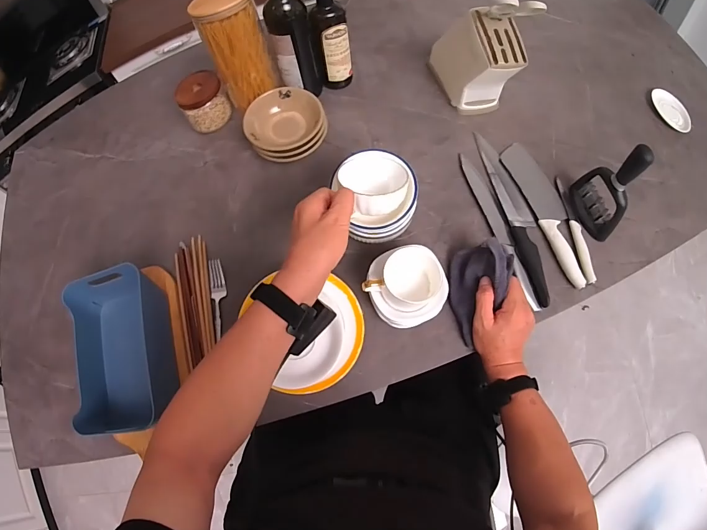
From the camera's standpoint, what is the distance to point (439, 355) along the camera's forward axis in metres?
0.534

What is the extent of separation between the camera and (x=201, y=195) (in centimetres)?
63.8

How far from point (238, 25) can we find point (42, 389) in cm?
75.4

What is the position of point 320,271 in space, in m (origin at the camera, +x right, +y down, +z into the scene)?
(-0.034, 0.006, 0.391)

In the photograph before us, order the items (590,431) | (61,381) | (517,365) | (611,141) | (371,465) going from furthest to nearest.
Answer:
1. (590,431)
2. (611,141)
3. (61,381)
4. (517,365)
5. (371,465)

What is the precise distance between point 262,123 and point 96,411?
539 millimetres

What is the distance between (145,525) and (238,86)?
63.7 cm

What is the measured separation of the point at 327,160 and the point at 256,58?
0.708 ft

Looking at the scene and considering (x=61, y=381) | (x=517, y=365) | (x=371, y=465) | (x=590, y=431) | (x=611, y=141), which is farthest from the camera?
(x=590, y=431)

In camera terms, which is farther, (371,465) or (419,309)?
(419,309)

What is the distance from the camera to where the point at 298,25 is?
525 mm

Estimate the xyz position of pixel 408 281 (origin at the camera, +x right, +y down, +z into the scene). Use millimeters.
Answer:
(71, 20, 488)

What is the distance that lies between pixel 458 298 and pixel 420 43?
574 mm

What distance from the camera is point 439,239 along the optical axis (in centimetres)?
58.1

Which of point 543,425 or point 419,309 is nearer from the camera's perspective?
point 543,425

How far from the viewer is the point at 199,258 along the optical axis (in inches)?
23.40

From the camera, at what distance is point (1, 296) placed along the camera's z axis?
0.611 m

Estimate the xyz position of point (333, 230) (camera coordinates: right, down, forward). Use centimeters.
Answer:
(-2.1, -3.6, 40.2)

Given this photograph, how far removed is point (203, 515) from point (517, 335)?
428mm

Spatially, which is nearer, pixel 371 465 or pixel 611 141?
pixel 371 465

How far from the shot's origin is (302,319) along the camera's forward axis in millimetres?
388

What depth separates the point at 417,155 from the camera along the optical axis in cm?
63.4

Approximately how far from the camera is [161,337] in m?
0.526
